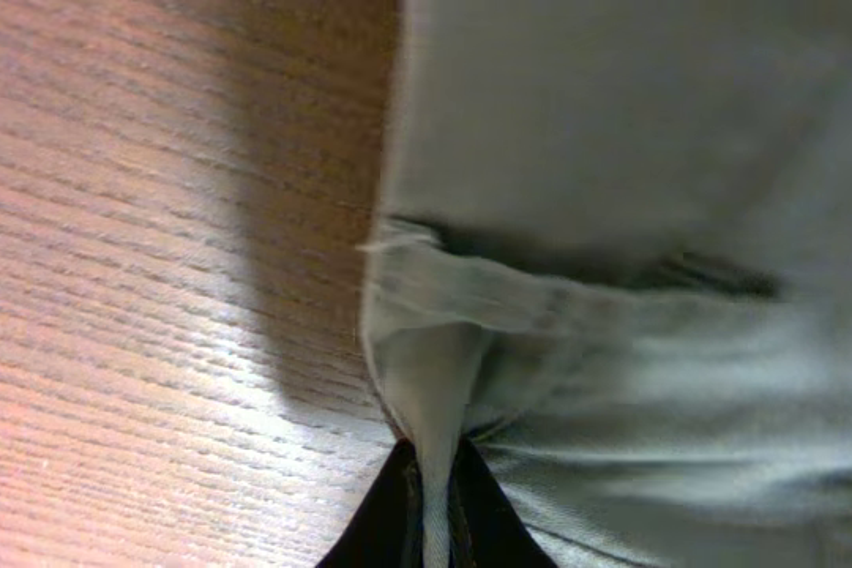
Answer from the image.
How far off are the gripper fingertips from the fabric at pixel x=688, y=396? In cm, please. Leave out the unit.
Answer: 4.9
